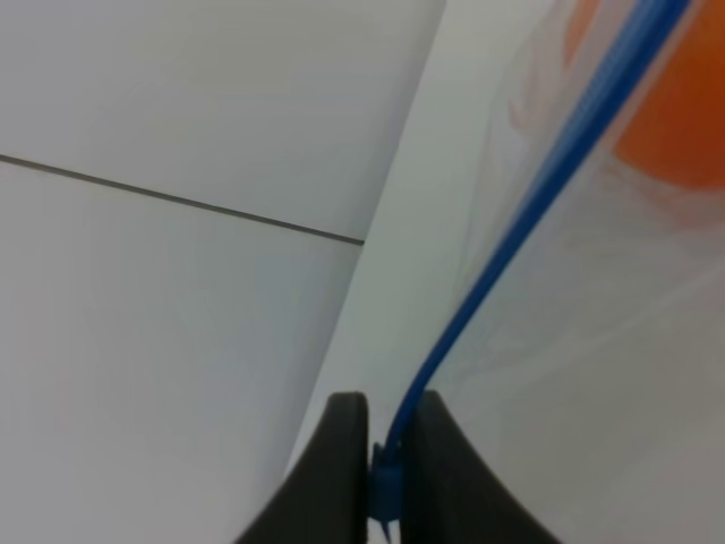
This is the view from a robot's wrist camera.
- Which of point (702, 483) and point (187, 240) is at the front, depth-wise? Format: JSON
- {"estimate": "point (702, 483)"}
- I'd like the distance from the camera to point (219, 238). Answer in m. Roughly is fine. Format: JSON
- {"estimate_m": 0.40}
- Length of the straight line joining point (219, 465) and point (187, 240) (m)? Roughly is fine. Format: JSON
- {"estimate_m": 0.13}
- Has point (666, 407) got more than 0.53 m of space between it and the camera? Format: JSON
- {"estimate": false}
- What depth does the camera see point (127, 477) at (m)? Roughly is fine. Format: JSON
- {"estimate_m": 0.40}
